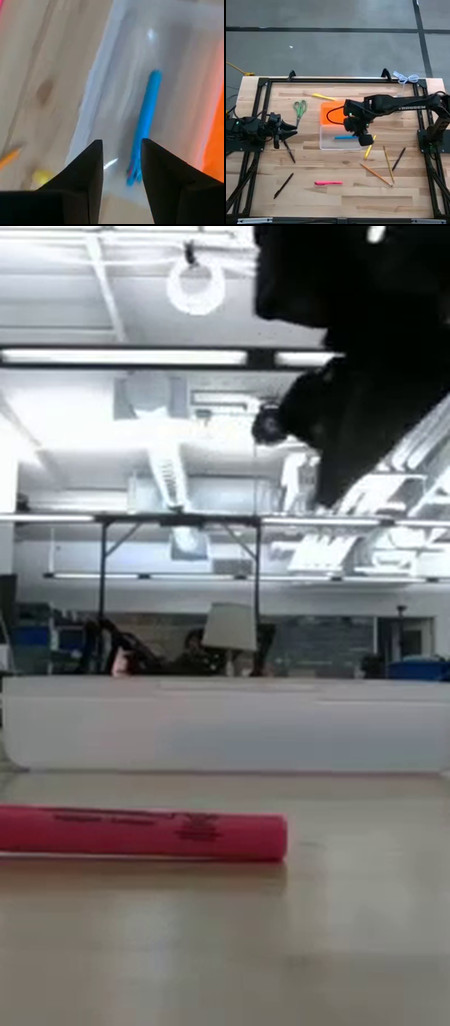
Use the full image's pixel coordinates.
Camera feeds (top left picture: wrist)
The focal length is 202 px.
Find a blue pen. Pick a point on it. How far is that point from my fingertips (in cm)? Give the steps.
Where the fingertips would meet: pixel (121, 145), depth ≈ 10.9 cm
Blue pen: pixel (144, 124), depth ≈ 22.5 cm
Forward = object depth - fingertip depth = 22.5 - 10.9 = 11.6 cm
Right of the fingertips ≈ 3.6 cm
Down from the fingertips ≈ -0.4 cm
Total distance = sqrt(forward^2 + right^2 + down^2) = sqrt(11.6^2 + 3.6^2 + (-0.4)^2) = 12.2 cm
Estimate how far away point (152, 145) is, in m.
0.09
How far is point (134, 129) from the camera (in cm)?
24.1
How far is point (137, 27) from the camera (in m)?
0.25
